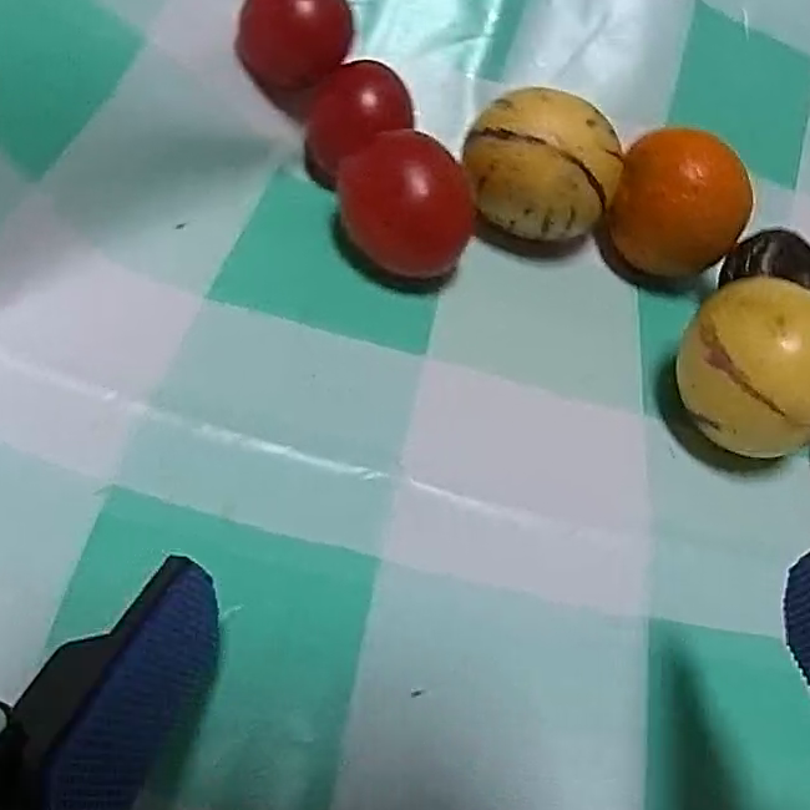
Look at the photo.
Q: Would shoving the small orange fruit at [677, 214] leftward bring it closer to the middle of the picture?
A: yes
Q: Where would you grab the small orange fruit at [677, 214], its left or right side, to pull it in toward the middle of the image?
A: left
